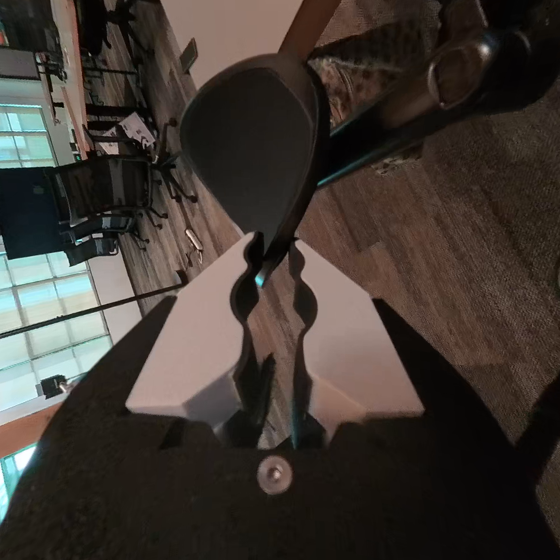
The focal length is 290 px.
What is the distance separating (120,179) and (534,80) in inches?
98.49

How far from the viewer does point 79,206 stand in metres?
2.015

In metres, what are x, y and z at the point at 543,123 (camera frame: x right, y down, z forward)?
(0.617, -0.370, 0.698)

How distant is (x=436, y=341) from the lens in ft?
3.509

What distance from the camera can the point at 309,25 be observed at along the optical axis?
0.211 meters

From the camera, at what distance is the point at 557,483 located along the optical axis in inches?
34.77

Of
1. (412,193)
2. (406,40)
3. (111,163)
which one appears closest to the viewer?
(406,40)

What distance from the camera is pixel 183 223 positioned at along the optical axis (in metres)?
2.927

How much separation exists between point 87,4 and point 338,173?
2.997m

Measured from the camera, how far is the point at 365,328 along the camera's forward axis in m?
0.085

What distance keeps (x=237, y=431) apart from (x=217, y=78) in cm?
137.9

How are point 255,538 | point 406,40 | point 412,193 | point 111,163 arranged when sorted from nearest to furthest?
point 255,538
point 406,40
point 412,193
point 111,163

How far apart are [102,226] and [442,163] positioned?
3.379 m

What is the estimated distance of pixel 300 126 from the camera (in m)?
0.117

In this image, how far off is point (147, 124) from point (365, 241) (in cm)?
281.1

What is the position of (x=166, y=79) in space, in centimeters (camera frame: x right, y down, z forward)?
(-94.0, -166.5, 235.7)

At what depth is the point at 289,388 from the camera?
202.6 cm

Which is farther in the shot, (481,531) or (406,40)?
(406,40)

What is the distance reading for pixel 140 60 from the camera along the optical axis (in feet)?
8.828

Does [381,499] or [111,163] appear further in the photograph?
[111,163]

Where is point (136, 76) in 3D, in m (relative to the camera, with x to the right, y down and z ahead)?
(-1.457, -2.069, 2.878)

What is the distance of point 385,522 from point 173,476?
0.112 ft

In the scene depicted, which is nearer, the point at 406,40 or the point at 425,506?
the point at 425,506
